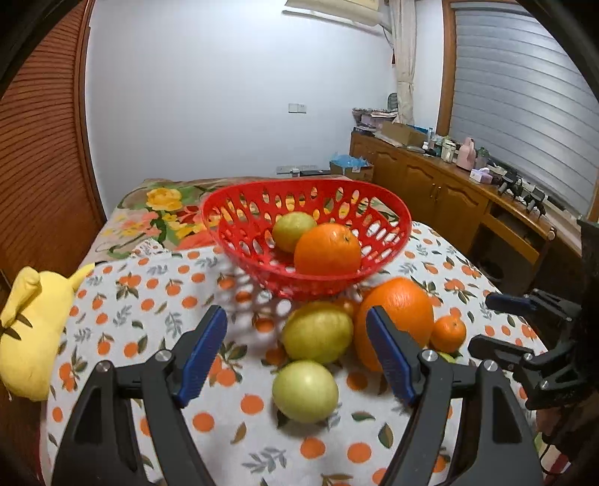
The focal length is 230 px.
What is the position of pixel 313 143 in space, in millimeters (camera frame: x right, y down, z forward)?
(149, -1020, 2061)

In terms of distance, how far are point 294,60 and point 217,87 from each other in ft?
2.33

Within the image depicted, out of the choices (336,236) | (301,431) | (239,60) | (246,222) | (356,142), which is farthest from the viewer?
(356,142)

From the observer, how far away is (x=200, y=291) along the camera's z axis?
0.894 ft

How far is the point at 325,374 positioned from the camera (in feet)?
0.51

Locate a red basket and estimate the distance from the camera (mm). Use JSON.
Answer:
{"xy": [240, 221], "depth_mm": 313}

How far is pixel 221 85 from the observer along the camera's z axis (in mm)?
1479

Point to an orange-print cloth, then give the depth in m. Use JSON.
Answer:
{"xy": [169, 299], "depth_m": 0.254}

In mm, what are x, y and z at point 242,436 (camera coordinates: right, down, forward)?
(-47, 157, 139)

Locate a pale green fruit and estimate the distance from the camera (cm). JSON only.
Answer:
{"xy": [305, 391], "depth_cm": 14.2}

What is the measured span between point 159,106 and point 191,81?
1.112ft

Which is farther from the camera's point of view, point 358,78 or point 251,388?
point 358,78

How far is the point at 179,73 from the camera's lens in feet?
4.20

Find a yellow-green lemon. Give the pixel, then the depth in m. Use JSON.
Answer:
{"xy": [317, 332], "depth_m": 0.176}

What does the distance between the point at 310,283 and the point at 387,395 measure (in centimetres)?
13.5

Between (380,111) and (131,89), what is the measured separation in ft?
7.30

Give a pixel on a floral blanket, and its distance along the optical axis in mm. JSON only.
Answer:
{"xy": [157, 213], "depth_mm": 930}

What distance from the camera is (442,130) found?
1.46 meters

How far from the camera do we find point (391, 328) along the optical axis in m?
0.09

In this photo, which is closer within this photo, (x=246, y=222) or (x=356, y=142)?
(x=246, y=222)

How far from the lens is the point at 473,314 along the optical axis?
0.25 metres

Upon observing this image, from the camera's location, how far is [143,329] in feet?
0.70

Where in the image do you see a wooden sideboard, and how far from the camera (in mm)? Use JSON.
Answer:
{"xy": [449, 187], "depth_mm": 1172}
